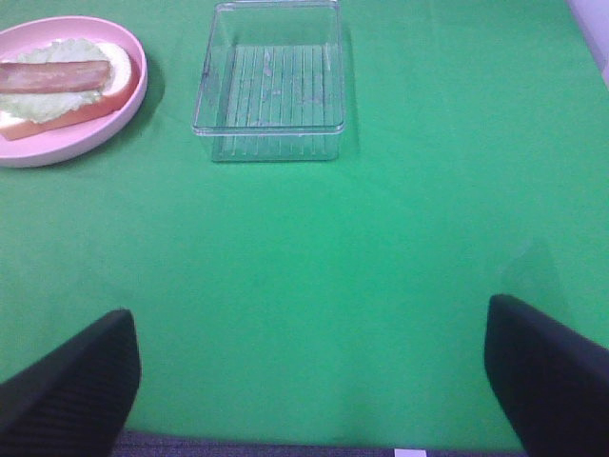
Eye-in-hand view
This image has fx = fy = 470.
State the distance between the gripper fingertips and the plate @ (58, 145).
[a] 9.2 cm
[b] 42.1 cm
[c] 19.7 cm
b
